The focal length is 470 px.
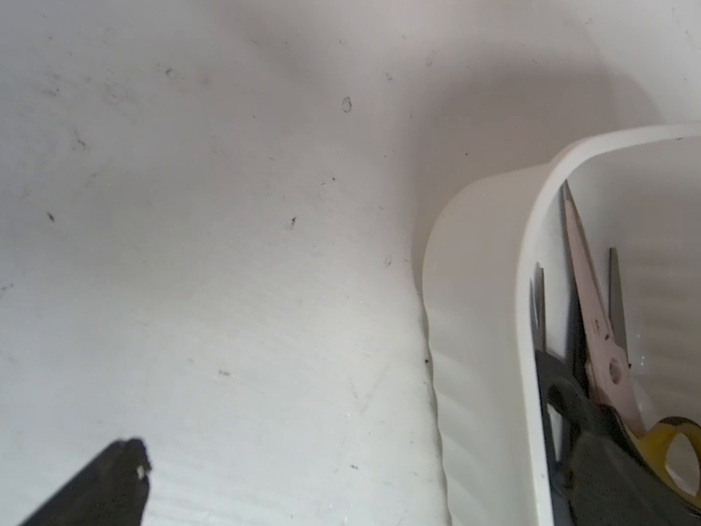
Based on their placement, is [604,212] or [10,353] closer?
[10,353]

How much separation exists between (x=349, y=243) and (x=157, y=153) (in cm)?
7.4

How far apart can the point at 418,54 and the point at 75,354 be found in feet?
0.52

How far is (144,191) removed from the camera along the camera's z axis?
0.15 m

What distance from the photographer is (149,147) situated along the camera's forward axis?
0.15 meters

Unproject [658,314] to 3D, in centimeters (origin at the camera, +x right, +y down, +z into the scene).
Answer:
(16.7, 2.5, 25.8)

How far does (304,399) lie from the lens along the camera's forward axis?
179mm

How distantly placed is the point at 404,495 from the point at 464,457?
0.03m

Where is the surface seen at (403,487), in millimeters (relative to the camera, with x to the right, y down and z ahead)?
(22, 82, 203)

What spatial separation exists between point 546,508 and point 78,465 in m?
0.14

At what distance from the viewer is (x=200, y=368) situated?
0.16 m

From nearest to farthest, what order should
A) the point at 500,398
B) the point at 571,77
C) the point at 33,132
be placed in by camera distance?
1. the point at 33,132
2. the point at 500,398
3. the point at 571,77

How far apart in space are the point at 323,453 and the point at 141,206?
0.10 meters

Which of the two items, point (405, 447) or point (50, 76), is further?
point (405, 447)

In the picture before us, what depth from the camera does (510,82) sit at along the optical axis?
21.5 centimetres

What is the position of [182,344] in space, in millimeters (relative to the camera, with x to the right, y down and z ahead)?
(-54, 23, 158)

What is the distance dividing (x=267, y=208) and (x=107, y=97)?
0.06 meters

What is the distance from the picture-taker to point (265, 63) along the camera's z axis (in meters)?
0.16

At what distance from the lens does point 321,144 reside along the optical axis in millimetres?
173

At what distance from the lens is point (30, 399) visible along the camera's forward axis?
14.1 cm

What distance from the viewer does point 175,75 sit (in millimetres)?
148

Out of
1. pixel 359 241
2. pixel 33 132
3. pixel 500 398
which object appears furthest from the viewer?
pixel 359 241

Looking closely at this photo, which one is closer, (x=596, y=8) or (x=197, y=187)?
(x=197, y=187)
